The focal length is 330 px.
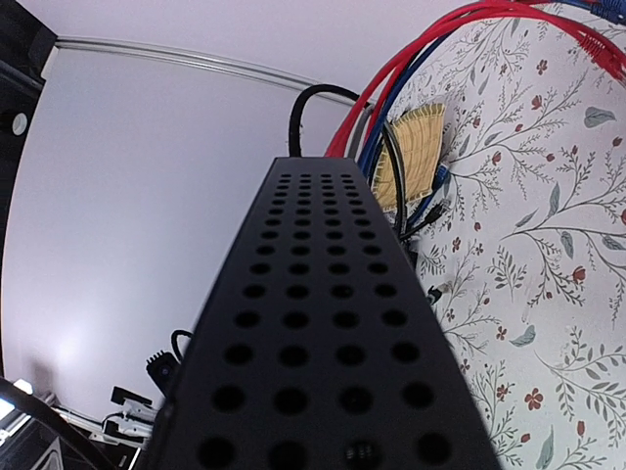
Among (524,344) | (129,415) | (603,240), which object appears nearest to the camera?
(603,240)

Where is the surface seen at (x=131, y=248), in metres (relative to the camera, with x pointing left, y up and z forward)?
(0.441, -0.035, 0.720)

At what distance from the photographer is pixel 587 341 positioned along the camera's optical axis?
6.13 inches

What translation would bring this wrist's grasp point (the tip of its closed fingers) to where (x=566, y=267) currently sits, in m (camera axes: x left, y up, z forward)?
(-0.179, 0.028, 0.097)

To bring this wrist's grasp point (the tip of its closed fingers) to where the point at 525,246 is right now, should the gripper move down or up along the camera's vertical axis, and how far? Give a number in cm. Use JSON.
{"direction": "up", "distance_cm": 4.2}

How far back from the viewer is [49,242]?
0.678 m

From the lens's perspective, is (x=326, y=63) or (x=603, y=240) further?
(x=326, y=63)

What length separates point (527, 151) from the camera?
0.257m

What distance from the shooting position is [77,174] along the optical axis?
68.5 centimetres

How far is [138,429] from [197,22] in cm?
75.7

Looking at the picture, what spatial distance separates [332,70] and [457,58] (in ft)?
1.049

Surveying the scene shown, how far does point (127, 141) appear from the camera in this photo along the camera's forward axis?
27.74 inches

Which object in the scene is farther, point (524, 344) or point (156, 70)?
point (156, 70)

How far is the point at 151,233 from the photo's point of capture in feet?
2.384

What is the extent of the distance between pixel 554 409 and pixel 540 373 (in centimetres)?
3.1

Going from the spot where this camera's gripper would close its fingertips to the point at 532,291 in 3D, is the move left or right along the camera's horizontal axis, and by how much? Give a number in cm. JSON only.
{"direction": "right", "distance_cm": 16.9}

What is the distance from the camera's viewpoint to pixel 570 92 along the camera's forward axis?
0.205 metres

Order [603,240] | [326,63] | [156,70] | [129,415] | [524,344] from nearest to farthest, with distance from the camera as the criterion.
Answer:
[603,240] < [524,344] < [129,415] < [326,63] < [156,70]

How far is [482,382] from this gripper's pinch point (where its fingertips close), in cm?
22.1

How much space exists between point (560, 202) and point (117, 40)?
0.959m

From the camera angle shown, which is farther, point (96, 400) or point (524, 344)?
point (96, 400)

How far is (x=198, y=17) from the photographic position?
53.8cm

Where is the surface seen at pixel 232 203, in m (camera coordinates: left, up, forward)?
(0.191, 0.070, 0.756)

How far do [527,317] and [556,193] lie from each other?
0.329 ft

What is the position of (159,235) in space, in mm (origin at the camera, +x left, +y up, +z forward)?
(365, -5, 731)

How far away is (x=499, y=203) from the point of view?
0.288 meters

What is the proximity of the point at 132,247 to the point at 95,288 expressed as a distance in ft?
0.510
